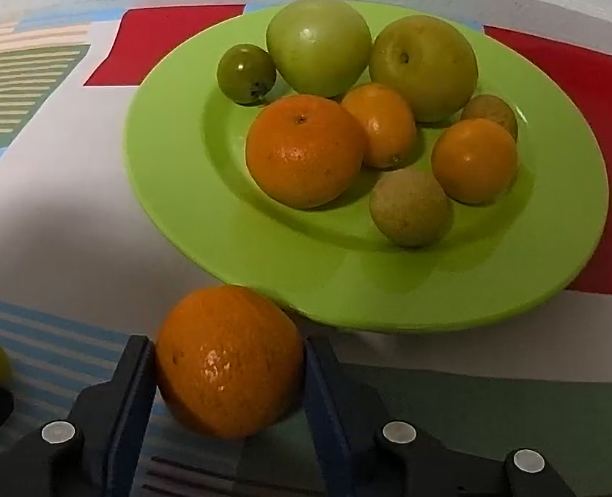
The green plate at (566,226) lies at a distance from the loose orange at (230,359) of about 5.2 inches.
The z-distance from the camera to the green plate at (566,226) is 6.0 inches.
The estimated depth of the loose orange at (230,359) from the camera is 3.9 inches.
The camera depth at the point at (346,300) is 5.2 inches.
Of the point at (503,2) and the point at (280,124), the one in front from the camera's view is the point at (280,124).
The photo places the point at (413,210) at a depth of 5.7 inches.
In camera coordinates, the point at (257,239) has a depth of 5.9 inches.
